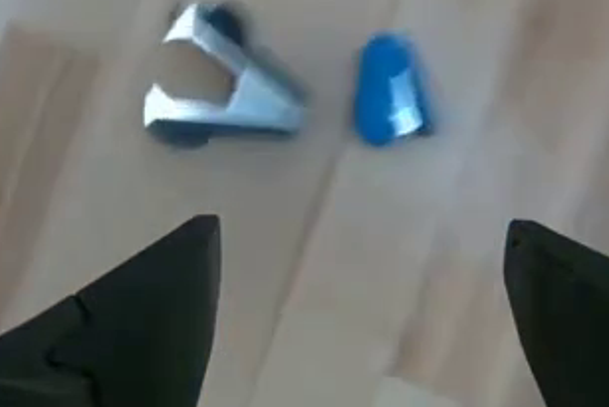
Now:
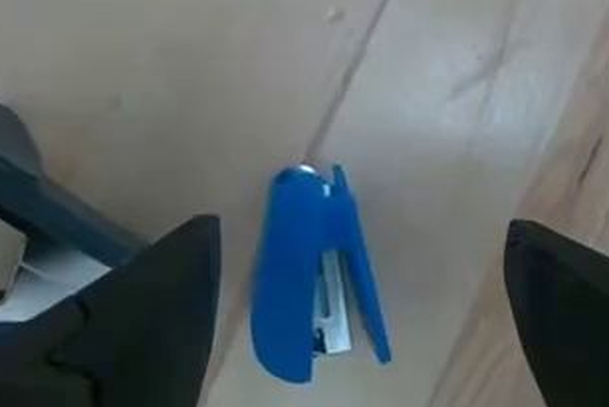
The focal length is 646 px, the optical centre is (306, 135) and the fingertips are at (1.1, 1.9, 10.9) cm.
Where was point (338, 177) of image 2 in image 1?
[402, 39]
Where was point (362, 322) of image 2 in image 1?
[421, 115]
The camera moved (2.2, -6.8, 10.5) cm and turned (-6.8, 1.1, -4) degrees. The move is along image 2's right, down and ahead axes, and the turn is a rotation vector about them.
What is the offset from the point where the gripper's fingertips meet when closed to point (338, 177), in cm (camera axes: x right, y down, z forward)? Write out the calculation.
Same point in image 1: (402, 39)
Lens distortion: small
With the camera's turn undone = (402, 39) rotated by (6.8, -1.1, 4) degrees = (401, -34)
Parallax in y = -34 - 177 = -211 px
Pixels from centre = -34 - 135 = -169 px
Depth = (focal length * move down - pixels from centre * move ahead) / parallax = (646 * (-6.8) - (-169) * 10.5) / (-211) = (-4392.8 - (-1774.5)) / (-211) = -2618.3 / (-211) = 12.4 cm
Right of the camera = (x - centre x) * depth / focal length = (338 - 306) * 12.4 / 646 = 0.6 cm
Down from the camera = (y - centre y) * depth / focal length = (177 - 135) * 12.4 / 646 = 0.8 cm
From the fingertips = (right, down, depth) - fingertips = (0.6, 0.8, 12.4) - (1.1, 1.9, 10.9) = (-0.5, -1.1, 1.5) cm
If I closed now, would that point be between the fingertips? no
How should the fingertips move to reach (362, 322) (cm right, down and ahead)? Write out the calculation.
Same point in image 1: (421, 115)
Lens distortion: small
With the camera's turn undone = (421, 115) rotated by (6.8, -1.1, 4) degrees = (413, 46)
Parallax in y = 46 - 322 = -276 px
Pixels from centre = 46 - 135 = -89 px
Depth = (focal length * move down - pixels from centre * move ahead) / parallax = (646 * (-6.8) - (-89) * 10.5) / (-276) = (-4392.8 - (-934.5)) / (-276) = -3458.3 / (-276) = 12.5 cm
Right of the camera = (x - centre x) * depth / focal length = (362 - 306) * 12.5 / 646 = 1.1 cm
Down from the camera = (y - centre y) * depth / focal length = (322 - 135) * 12.5 / 646 = 3.6 cm
From the fingertips = (right, down, depth) - fingertips = (1.1, 3.6, 12.5) - (1.1, 1.9, 10.9) = (0.0, 1.7, 1.6) cm
If I closed now, would that point be between the fingertips? no
